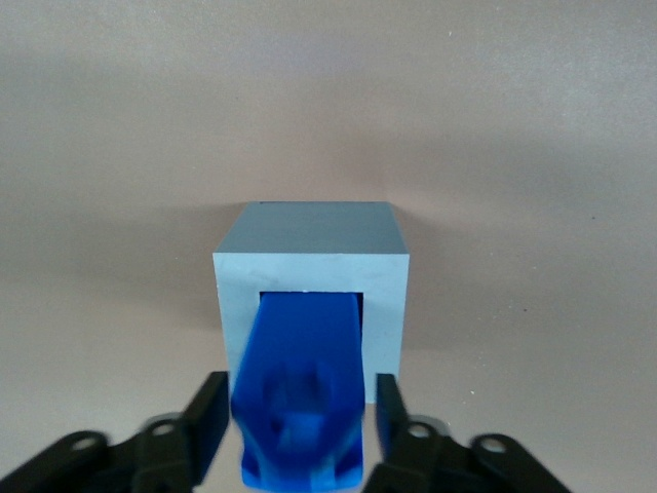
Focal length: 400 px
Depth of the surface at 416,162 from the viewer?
24.0 centimeters
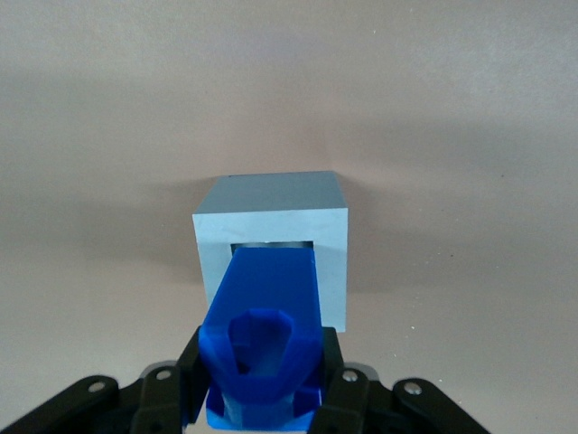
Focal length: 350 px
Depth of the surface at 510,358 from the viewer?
34.1 centimeters
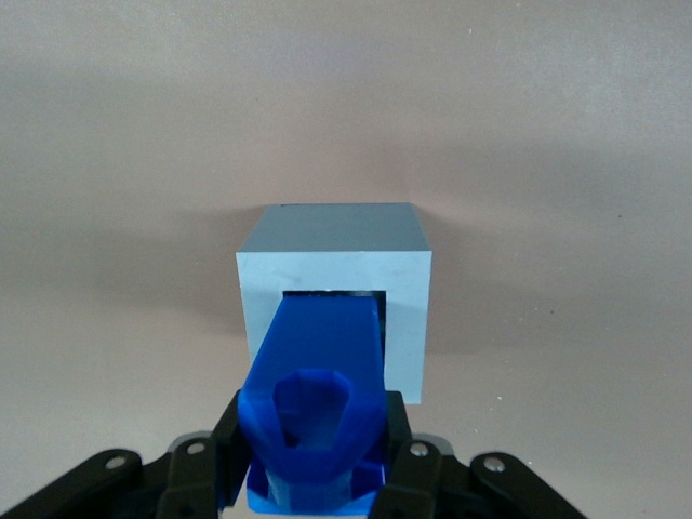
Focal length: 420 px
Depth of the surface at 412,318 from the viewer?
20.2 centimeters
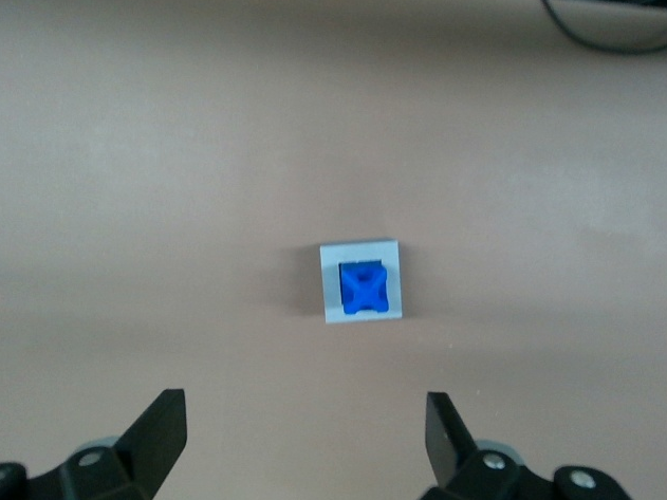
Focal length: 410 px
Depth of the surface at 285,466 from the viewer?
57.2 centimeters
